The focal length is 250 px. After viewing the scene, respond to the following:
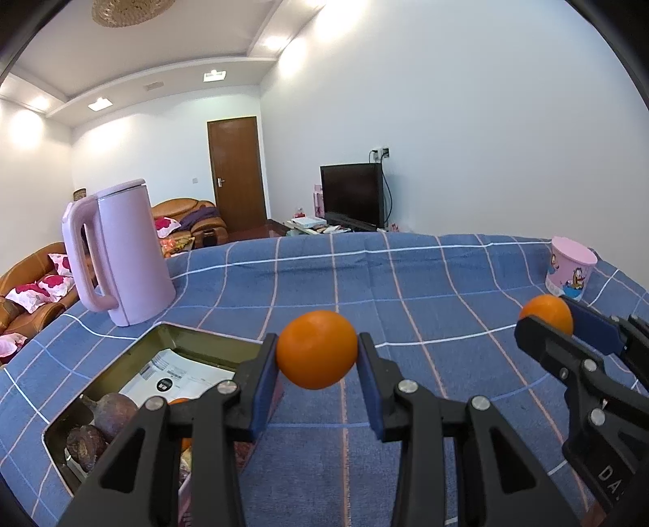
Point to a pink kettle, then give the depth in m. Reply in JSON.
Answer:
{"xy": [122, 251], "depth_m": 0.278}

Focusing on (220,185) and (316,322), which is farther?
(220,185)

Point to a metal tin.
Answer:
[102,381]

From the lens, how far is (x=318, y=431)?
162mm

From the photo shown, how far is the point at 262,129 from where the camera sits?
375.8 centimetres

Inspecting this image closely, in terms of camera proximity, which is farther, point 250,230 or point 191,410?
point 250,230

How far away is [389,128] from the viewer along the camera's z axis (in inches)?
55.59

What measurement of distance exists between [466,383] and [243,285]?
0.334 metres

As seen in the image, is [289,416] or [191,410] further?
[289,416]

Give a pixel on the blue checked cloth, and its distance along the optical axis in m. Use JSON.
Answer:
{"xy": [365, 276], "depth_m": 0.361}

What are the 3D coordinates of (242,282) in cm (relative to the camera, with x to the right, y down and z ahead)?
(-12.0, 0.8, 38.6)

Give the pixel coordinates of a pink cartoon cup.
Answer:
[570,268]

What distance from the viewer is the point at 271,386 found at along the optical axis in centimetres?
9.3

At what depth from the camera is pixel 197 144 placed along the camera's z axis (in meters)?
3.361

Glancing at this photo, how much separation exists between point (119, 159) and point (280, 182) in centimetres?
284.8

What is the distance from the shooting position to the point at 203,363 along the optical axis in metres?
0.235

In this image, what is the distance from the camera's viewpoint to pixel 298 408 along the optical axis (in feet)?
0.606

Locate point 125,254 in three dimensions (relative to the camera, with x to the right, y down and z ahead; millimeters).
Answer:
(-281, -33, 282)

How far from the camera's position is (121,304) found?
0.295 meters

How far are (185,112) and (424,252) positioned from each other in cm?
449.9

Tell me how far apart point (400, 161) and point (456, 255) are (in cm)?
133.2
